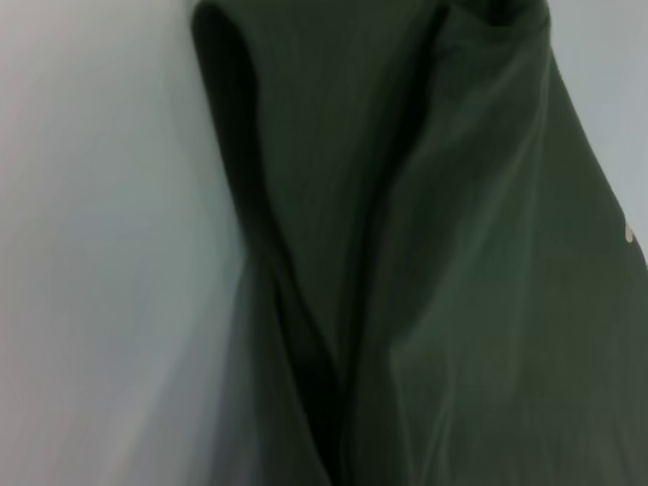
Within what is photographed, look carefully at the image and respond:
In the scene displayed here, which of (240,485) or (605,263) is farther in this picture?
(605,263)

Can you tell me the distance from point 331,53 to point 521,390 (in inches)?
6.04

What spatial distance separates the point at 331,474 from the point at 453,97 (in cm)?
10.5

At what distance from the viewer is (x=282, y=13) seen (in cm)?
16.8

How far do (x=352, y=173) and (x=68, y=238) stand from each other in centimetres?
7.9

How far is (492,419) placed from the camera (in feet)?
0.825

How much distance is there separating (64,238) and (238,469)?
6.9 centimetres

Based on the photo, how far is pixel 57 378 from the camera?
0.434 ft

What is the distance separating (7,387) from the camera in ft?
0.409

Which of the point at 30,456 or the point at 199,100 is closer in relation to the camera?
the point at 30,456

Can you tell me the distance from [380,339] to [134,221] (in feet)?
0.217

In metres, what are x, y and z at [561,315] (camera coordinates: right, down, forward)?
(0.099, 0.030, 0.312)

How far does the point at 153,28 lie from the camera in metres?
0.152

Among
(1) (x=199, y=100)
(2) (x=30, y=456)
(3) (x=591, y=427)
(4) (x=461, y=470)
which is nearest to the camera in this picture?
(2) (x=30, y=456)

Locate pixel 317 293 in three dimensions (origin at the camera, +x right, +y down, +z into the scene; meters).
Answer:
(-0.001, 0.012, 0.174)

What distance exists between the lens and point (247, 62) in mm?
165

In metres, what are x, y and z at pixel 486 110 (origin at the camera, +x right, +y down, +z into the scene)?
(0.046, -0.037, 0.209)

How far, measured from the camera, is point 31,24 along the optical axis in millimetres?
130

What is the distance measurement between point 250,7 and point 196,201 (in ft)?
0.144

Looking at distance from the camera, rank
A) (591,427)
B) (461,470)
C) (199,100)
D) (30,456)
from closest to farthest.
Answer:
(30,456), (199,100), (461,470), (591,427)

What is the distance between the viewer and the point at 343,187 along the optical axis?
0.186 metres

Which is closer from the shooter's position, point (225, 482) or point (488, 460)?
point (225, 482)

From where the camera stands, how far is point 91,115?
0.139m
